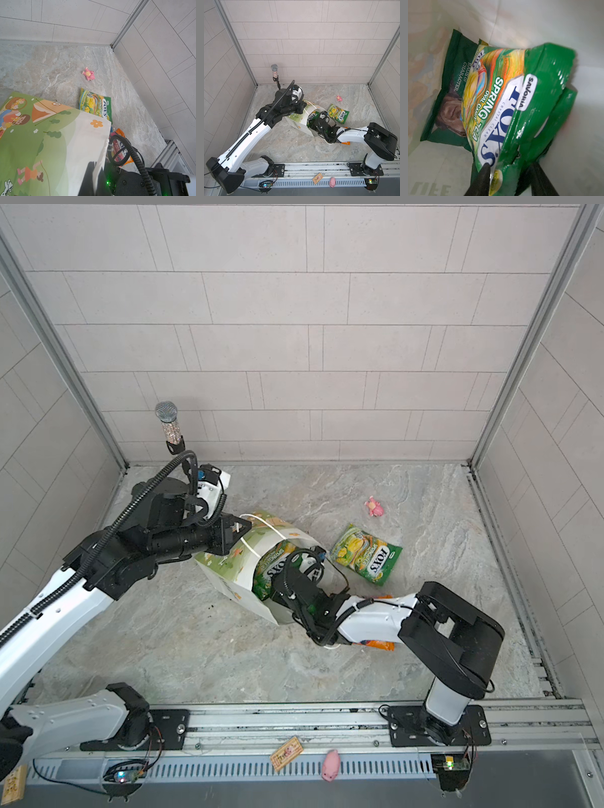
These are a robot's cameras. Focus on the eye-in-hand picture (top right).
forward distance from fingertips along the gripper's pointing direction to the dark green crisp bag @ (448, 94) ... 11.4 centimetres
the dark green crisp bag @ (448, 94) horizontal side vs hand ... Left
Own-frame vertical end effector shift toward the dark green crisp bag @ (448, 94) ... Up
